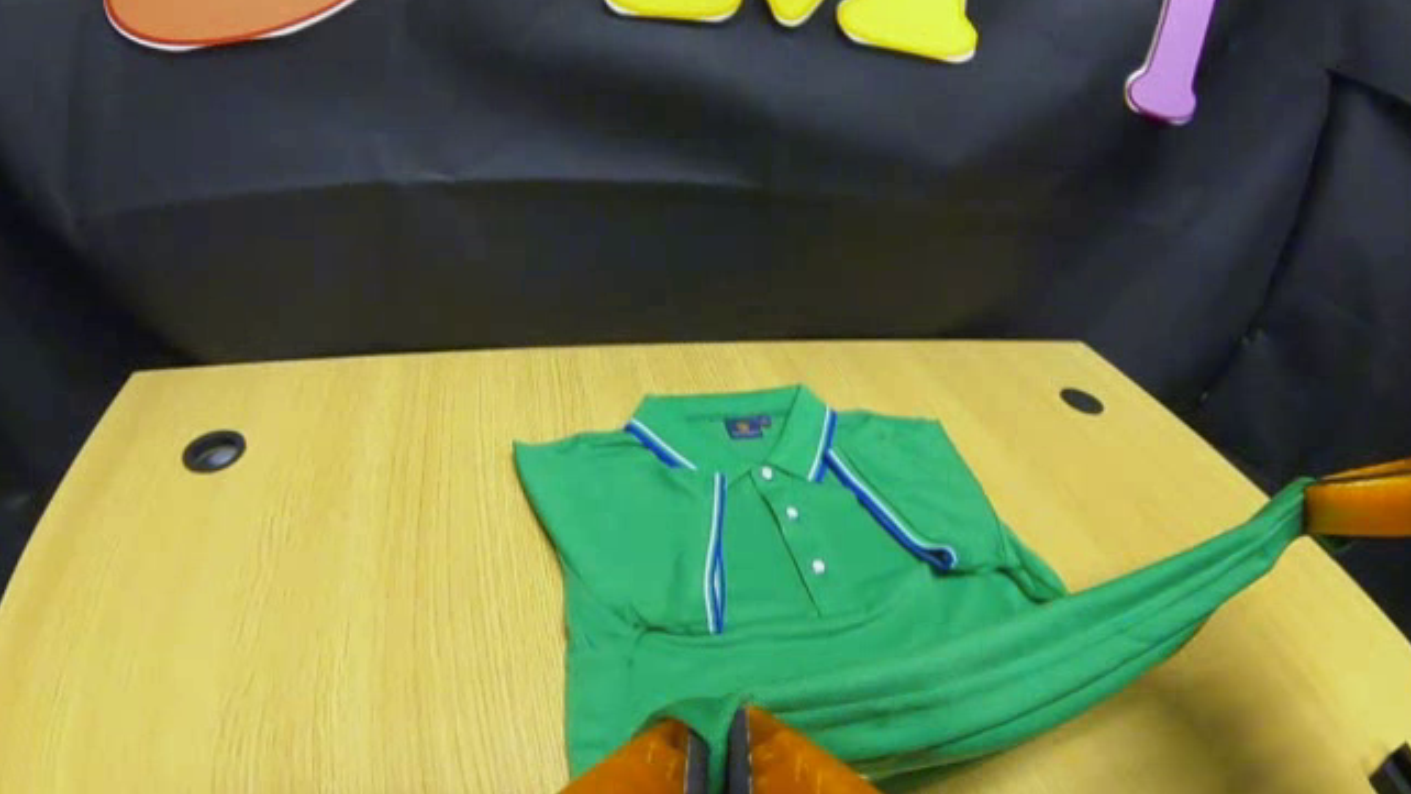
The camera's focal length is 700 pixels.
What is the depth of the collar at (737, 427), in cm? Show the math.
Actual size ~ 14.8 cm
Edges: (632, 418), (829, 435)
Size in the image = sqrt((829 - 632)**2 + (435 - 418)**2) = 198 px
Depth = focal length * actual size / size in the image = 700 * 14.8 / 198 = 52.3 cm
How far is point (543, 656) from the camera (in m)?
0.338
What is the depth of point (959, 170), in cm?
59.0
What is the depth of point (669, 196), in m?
0.541
